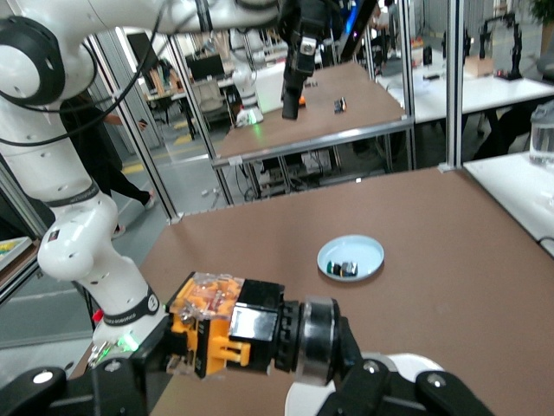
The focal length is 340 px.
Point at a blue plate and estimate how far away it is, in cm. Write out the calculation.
Position in the image: (362, 250)
Endpoints: (318, 258), (383, 258)
Size in pixels = 383 − 318 = 65 px
Actual size ≈ 18.2 cm
Depth = focal length × actual size ÷ size in pixels = 340 × 18.2 ÷ 65 = 95.2 cm
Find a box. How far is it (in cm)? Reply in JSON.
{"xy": [478, 67], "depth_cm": 226.2}
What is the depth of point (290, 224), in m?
1.194
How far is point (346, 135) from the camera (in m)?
1.917
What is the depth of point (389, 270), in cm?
87.8
